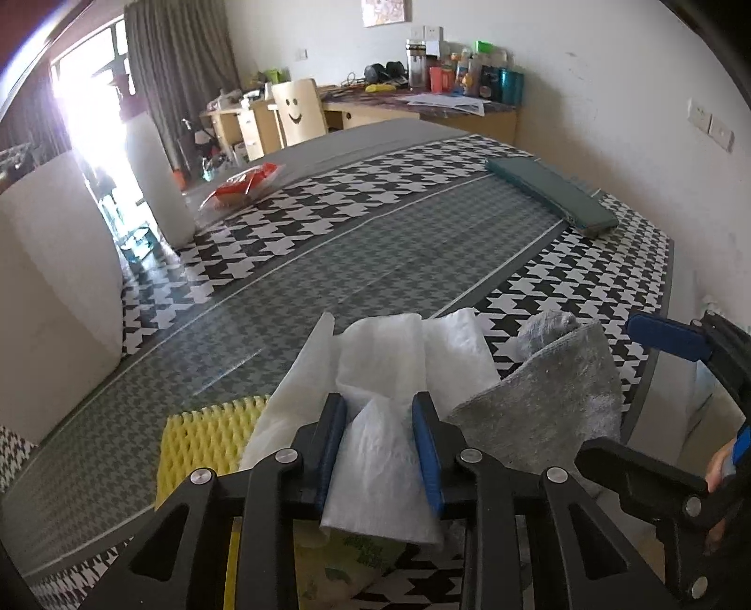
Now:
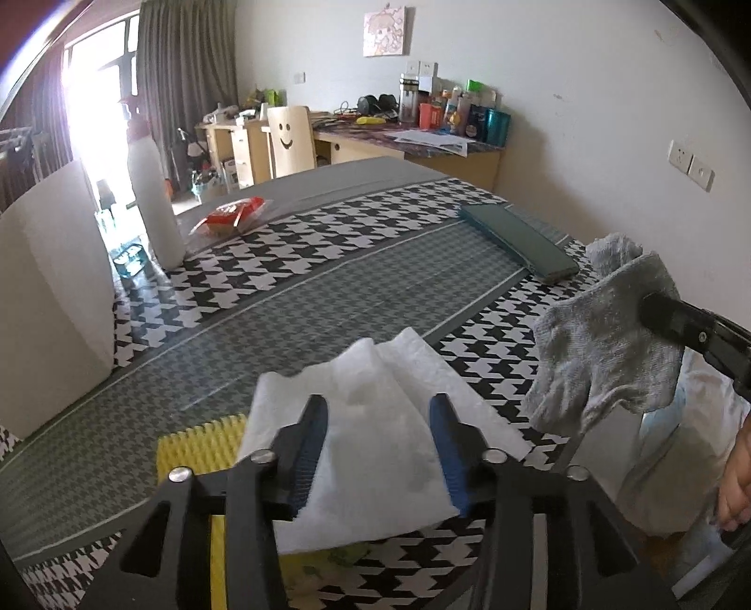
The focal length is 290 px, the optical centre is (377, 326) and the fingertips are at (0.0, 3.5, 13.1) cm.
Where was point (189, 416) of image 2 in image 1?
[201, 402]
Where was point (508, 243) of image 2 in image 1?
[544, 195]
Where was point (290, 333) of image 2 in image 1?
[314, 298]
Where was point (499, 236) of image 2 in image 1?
[533, 187]
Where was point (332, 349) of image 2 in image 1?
[363, 312]
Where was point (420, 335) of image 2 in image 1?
[464, 292]
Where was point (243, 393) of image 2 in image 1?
[263, 371]
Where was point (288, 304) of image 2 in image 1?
[310, 267]
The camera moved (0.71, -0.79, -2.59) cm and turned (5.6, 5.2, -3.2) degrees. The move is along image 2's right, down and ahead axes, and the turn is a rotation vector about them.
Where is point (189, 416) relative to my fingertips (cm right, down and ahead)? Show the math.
Same point in image 1: (201, 402)
Lens distortion: too large to triangulate
Depth: about 14.7 cm
Right of the camera: about -11.8 cm
Down from the camera: about 5.6 cm
From the fingertips = (right, down, depth) - fingertips = (-11.8, 5.6, 14.7) - (0.0, 3.5, 13.1) = (-11.8, 2.1, 1.6) cm
Would closing now pinch that exact spot? no
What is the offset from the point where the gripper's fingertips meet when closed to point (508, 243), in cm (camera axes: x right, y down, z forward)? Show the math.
Same point in image 1: (544, 195)
Lens distortion: too large to triangulate
Depth: about 28.4 cm
Right of the camera: about 14.3 cm
Down from the camera: about -9.1 cm
From the fingertips = (right, down, depth) - fingertips = (14.3, -9.1, 28.4) - (0.0, 3.5, 13.1) = (14.3, -12.6, 15.3) cm
Would closing now pinch that exact spot? no
